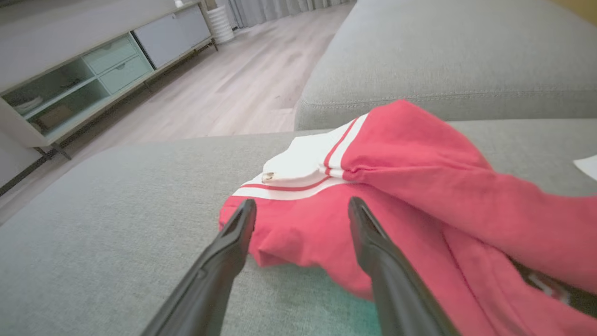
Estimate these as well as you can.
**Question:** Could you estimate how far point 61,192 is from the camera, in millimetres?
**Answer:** approx. 367 mm

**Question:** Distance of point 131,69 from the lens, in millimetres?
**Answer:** approx. 1762 mm

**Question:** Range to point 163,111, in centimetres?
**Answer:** approx. 161.8 cm

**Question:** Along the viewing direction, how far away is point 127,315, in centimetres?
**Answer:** approx. 17.0 cm

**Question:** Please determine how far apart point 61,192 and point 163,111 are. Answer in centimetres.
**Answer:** approx. 147.6 cm

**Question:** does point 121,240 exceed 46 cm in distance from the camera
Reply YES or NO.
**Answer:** NO

